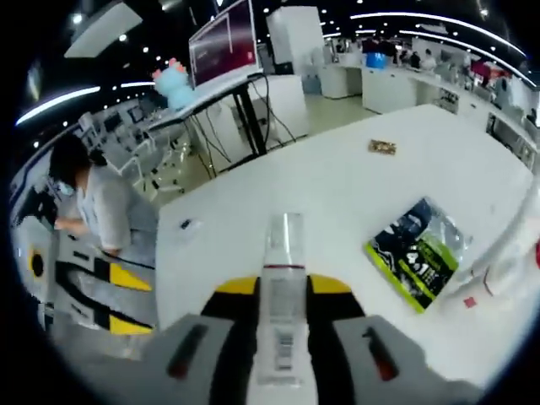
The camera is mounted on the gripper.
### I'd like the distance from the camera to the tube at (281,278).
97 millimetres

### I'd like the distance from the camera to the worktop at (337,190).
277 millimetres

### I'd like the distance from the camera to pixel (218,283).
202 millimetres

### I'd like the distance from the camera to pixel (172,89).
245 millimetres

